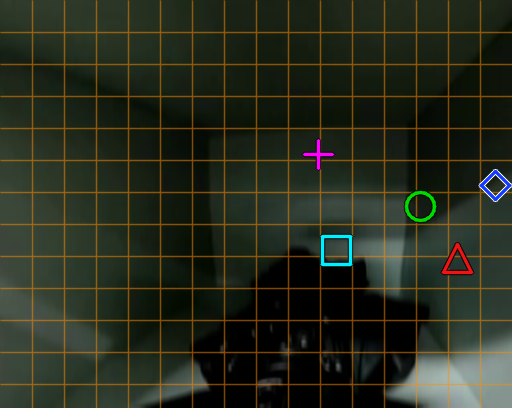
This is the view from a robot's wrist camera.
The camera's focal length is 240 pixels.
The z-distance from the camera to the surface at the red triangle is 0.169 m.
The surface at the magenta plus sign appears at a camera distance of 0.323 m.
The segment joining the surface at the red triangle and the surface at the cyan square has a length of 0.163 m.
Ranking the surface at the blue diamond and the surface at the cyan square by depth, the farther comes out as the surface at the cyan square.
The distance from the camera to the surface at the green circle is 0.259 m.
